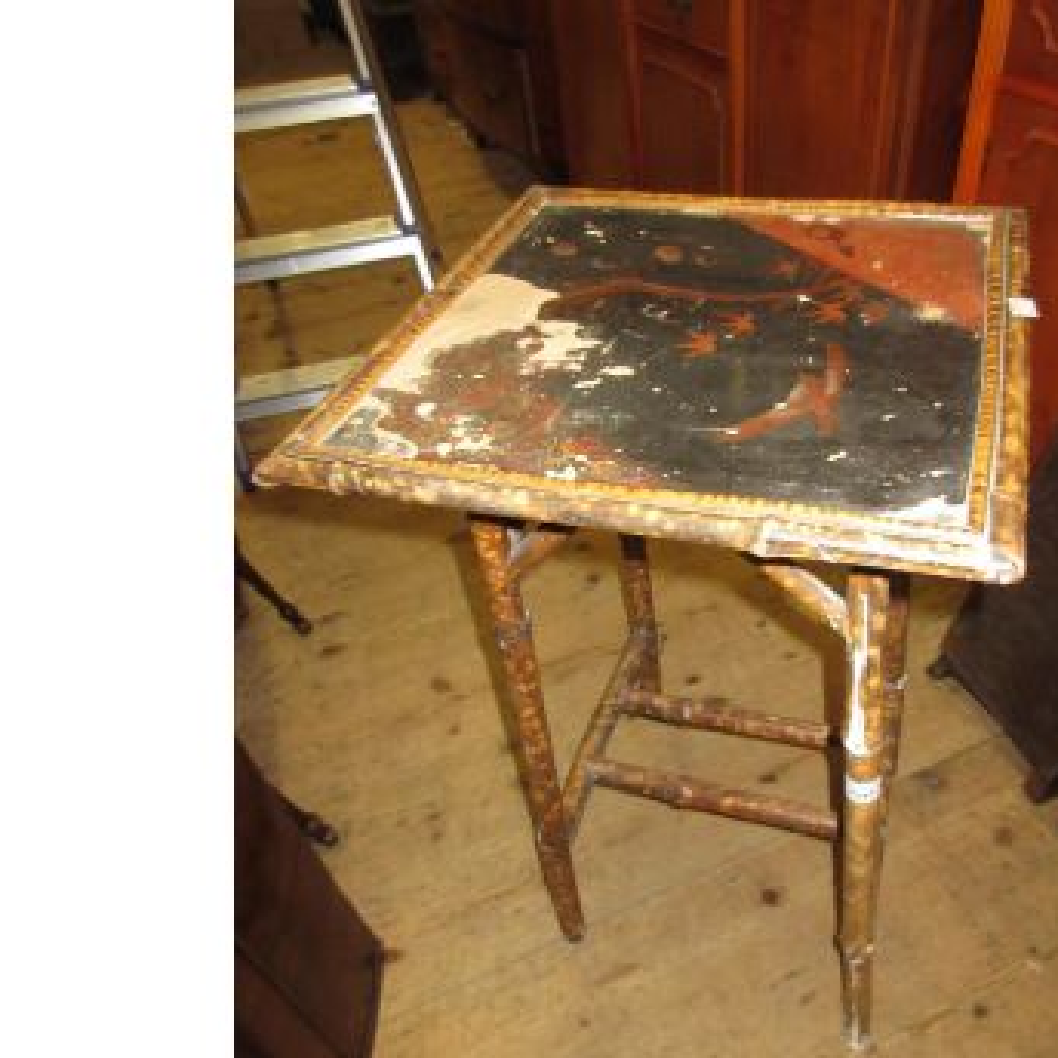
Can you estimate how wide the bamboo table leg at (865, 782) actually is, in m? Digits only. Answer: 0.035
What's the z-distance of the bamboo table leg at (865, 782) from the camera, in m? Digits only. Answer: 1.015
